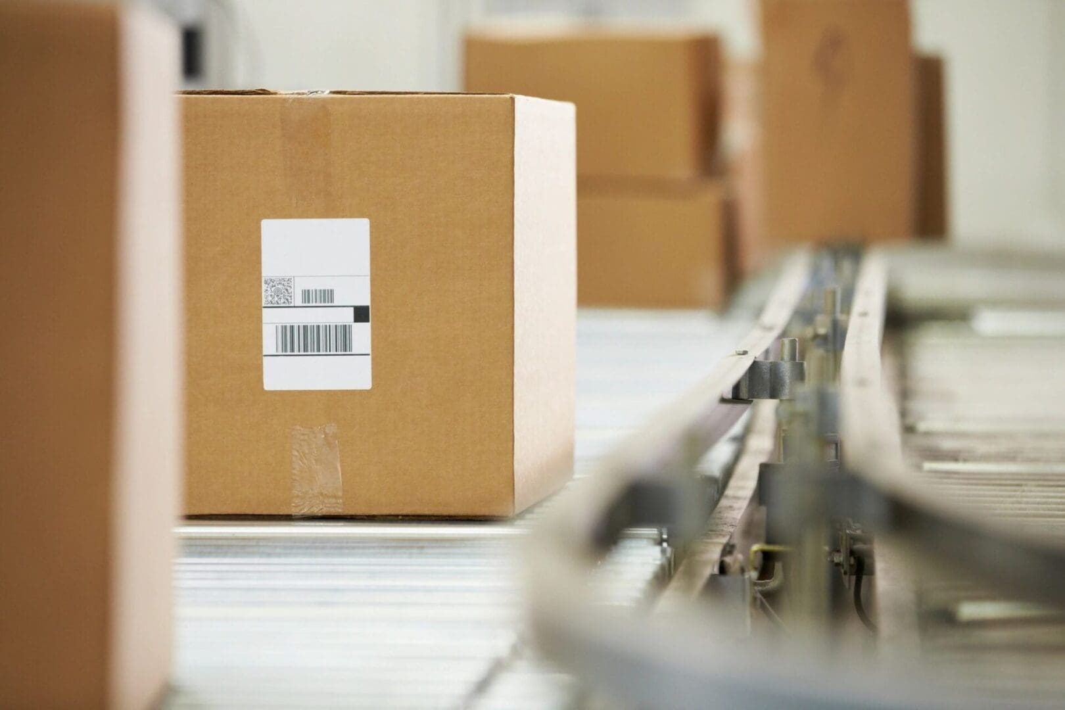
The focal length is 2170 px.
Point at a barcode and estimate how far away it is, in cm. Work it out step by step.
Location: (313, 338)
Edge pixels: (275, 338), (350, 338)
Size in pixels = 350 − 275 = 75 px
True size ≈ 6.8 cm
Depth = focal length × true size ÷ size in pixels = 2170 × 6.8 ÷ 75 = 196.7 cm
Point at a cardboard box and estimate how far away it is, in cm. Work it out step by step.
Location: (407, 321)
Edge pixels: (369, 513), (391, 94)
Size in pixels = √((391 − 369)² + (513 − 94)²) = 420 px
True size ≈ 37.5 cm
Depth = focal length × true size ÷ size in pixels = 2170 × 37.5 ÷ 420 = 193.8 cm
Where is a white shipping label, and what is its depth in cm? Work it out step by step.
Location: (315, 302)
Edge pixels: (315, 219), (317, 388)
Size in pixels = √((317 − 315)² + (388 − 219)²) = 169 px
True size ≈ 15.1 cm
Depth = focal length × true size ÷ size in pixels = 2170 × 15.1 ÷ 169 = 193.9 cm
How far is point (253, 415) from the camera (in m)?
1.950
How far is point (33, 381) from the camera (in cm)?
137.5
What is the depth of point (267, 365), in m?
1.950
